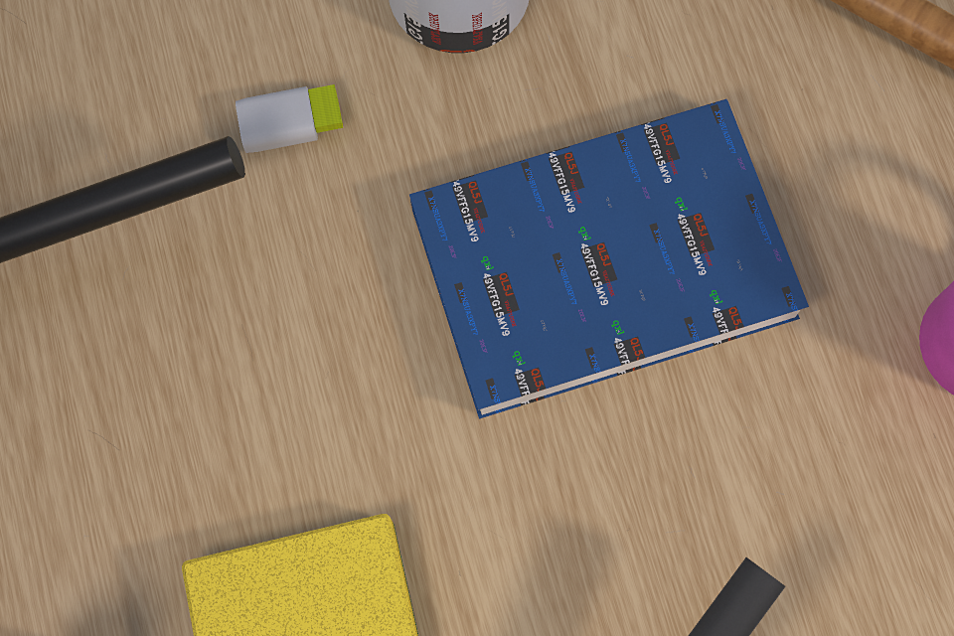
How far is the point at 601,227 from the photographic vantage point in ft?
2.408

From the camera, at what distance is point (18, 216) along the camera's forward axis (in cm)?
71.1

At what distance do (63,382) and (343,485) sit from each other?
16.0cm

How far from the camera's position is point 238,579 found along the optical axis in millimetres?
685

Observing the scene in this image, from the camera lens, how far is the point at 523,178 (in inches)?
29.21

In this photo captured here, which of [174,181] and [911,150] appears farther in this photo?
[911,150]

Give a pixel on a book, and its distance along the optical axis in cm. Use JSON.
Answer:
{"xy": [605, 257], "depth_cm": 72.9}

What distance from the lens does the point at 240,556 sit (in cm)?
68.8

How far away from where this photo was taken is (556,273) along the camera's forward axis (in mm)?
727

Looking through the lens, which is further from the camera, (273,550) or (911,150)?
(911,150)

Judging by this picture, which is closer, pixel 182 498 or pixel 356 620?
pixel 356 620

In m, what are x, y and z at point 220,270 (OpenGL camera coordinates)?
(-0.139, 0.025, -0.757)

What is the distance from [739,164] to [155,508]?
0.354 metres

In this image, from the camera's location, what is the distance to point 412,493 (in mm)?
723

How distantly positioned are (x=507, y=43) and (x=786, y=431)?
0.265 metres

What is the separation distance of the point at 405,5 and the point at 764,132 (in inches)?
8.19

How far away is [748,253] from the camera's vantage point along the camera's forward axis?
0.728 m

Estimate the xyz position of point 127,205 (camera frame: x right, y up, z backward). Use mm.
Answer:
(-175, 56, -703)
